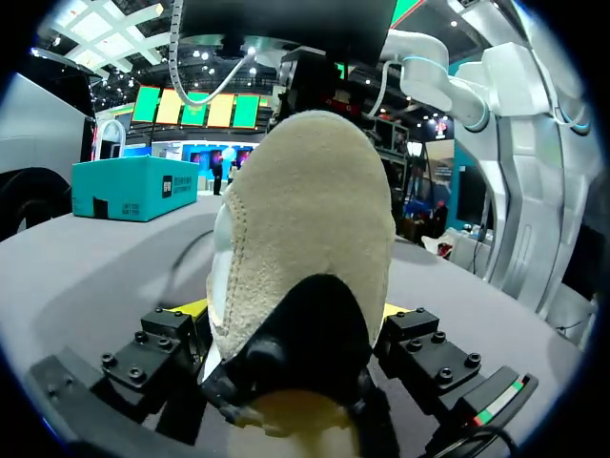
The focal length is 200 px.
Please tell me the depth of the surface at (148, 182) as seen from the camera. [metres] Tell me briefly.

About 0.327 m from the camera.

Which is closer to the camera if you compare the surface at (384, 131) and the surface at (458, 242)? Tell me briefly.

The surface at (458, 242) is in front.

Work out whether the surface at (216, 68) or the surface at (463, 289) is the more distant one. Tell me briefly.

The farther one is the surface at (216, 68).

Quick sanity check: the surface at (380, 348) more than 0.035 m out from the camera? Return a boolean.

true

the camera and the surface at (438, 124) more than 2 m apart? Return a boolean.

true

